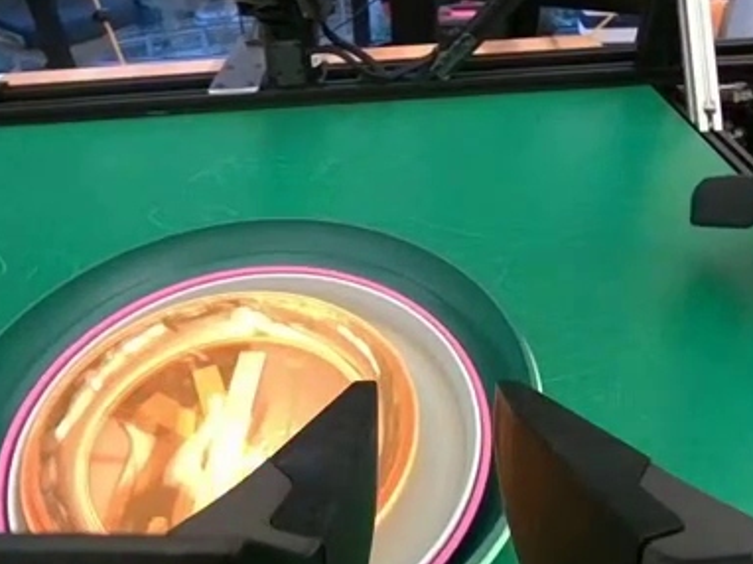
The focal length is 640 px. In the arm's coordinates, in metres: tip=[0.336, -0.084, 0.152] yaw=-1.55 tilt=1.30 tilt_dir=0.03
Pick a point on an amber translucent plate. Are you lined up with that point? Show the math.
Amber translucent plate: at (221, 405)
Where the gripper would land, going straight down: below the image
Error right in the image ≈ -0.082 m
Error up in the image ≈ 0.124 m
Image right, in the arm's axes = (cos(yaw), sin(yaw)) = (cos(-1.55), sin(-1.55)) = (0.021, -1.000)
Image up, in the arm's axes = (-sin(yaw), cos(yaw)) = (1.000, 0.021)
Move = error right × image right + error up × image up = -0.082 × (0.021, -1.000) + 0.124 × (1.000, 0.021) = (0.122, 0.085) m
Target = tip + move = (0.336, -0.084) + (0.122, 0.085) = (0.458, 0.001) m
Length of the move = √(0.122² + 0.085²) = 0.149 m
Lined up (within 0.02 m)? 0.149 ≥ 0.02, so no
